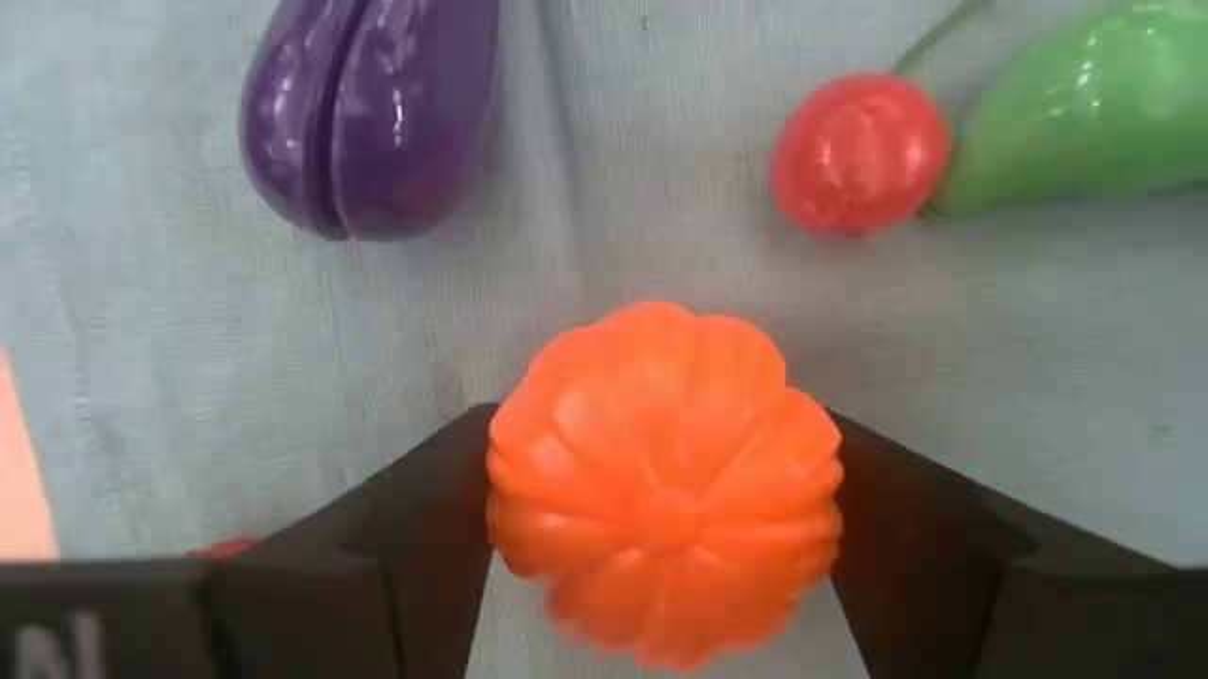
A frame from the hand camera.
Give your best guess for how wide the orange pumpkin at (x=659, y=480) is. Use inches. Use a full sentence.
The orange pumpkin at (x=659, y=480) has a width of 1.7 inches.
